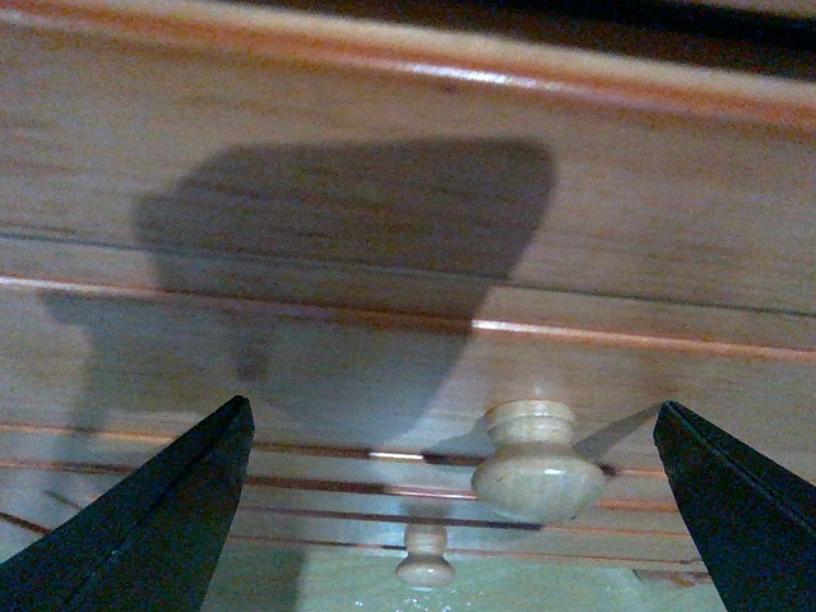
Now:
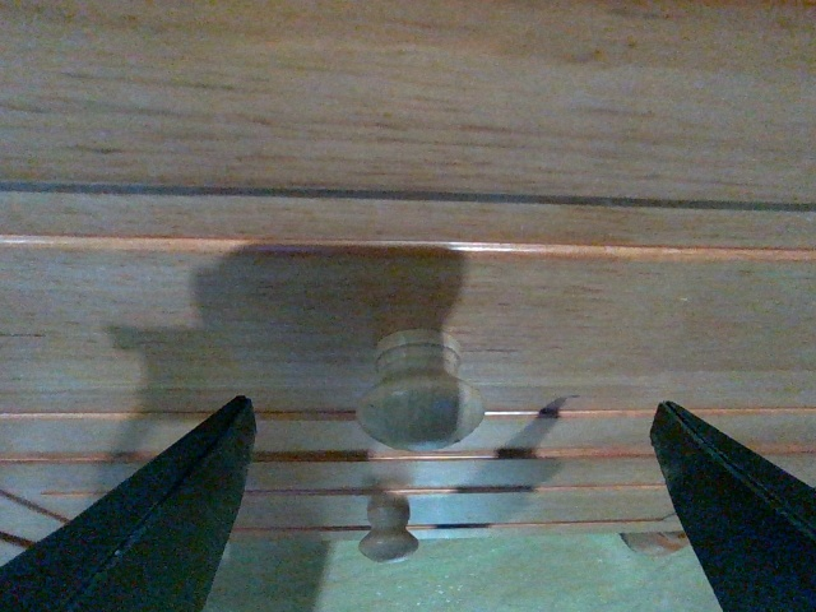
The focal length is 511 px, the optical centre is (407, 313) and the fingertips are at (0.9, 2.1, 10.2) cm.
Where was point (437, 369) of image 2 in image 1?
[561, 443]
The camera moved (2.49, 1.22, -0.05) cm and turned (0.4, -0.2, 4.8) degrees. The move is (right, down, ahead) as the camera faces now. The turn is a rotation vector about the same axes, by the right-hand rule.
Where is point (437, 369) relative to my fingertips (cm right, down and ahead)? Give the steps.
Match in image 1: (561, 443)
Lens distortion: small
Corrected for the turn = (561, 443) rotated by (-0.4, 0.2, -4.8) degrees = (574, 433)
Shift in x = 574 - 437 = 137 px
Pixels from centre = 574 - 407 = 167 px
Depth = (focal length * move right - pixels from centre * move ahead) / shift = (511 * 2.49 - 167 * (-0.05)) / 137 = (1272.39 - (-8.35)) / 137 = 1280.74 / 137 = 9.3 cm
Right of the camera = (x - centre x) * depth / focal length = (437 - 407) * 9.3 / 511 = 0.5 cm
Down from the camera = (y - centre y) * depth / focal length = (369 - 313) * 9.3 / 511 = 1.0 cm
From the fingertips = (right, down, depth) - fingertips = (0.5, 1.0, 9.3) - (0.9, 2.1, 10.2) = (-0.4, -1.1, -0.9) cm
Is that point where the fingertips would close? maybe
